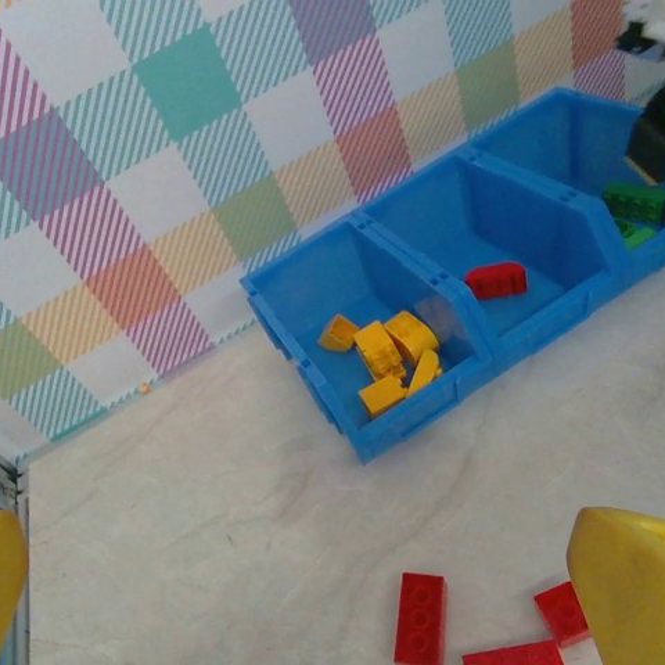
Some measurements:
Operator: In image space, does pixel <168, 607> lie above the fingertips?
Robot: No
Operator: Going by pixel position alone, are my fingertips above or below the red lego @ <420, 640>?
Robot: Above
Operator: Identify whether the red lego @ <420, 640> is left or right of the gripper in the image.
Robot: Right
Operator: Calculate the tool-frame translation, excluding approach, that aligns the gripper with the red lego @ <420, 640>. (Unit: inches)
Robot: 3.7 inches right; 11.8 inches down
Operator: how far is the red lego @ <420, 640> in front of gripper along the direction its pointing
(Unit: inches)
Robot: ~7.3 inches
